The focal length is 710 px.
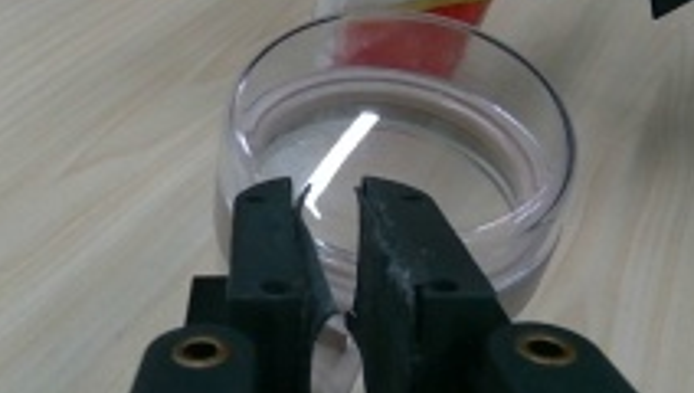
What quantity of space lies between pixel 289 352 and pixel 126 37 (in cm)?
31.7

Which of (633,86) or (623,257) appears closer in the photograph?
(623,257)

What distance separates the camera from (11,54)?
0.335 meters

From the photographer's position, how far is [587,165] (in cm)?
32.5

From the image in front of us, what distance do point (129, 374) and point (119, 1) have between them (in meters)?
0.239

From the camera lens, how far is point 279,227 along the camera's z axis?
0.093 m

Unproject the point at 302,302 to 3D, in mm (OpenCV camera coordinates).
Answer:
(-5, 12, 78)

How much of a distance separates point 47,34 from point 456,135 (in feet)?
0.838

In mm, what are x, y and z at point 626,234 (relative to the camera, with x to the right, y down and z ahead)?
(111, 15, 297)

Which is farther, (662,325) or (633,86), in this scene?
(633,86)

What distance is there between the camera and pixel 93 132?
30.0 centimetres

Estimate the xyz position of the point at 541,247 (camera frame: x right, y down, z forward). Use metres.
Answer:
(0.037, 0.010, 0.143)

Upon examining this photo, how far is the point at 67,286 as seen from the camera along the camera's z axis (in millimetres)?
241

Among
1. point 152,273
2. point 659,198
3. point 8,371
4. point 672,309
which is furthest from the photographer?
point 659,198

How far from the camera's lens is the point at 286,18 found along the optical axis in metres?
0.390

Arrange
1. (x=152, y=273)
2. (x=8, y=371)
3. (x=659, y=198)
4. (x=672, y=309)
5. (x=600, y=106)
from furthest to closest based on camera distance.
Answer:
(x=600, y=106) → (x=659, y=198) → (x=672, y=309) → (x=152, y=273) → (x=8, y=371)

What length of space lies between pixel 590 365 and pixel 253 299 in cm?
3.4

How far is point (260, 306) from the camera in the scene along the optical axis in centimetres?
7.6

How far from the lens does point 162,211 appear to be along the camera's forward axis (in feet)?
0.896

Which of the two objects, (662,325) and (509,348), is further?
(662,325)

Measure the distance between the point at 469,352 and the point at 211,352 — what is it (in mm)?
28

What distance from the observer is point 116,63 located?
0.340 m

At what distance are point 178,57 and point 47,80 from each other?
6.5 cm
